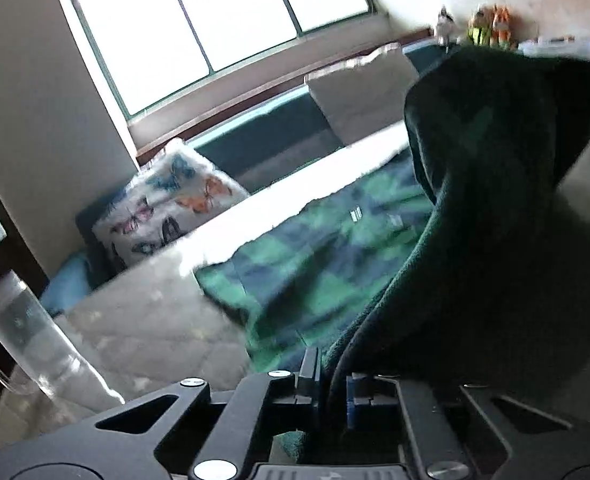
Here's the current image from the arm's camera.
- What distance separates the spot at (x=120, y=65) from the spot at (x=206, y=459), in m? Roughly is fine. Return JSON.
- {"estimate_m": 2.92}
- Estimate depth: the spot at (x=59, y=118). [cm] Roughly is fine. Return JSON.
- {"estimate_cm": 177}
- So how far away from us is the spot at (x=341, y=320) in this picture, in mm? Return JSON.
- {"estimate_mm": 283}
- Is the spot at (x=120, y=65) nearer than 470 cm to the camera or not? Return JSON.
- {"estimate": true}
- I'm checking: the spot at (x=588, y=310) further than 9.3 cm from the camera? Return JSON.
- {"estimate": true}
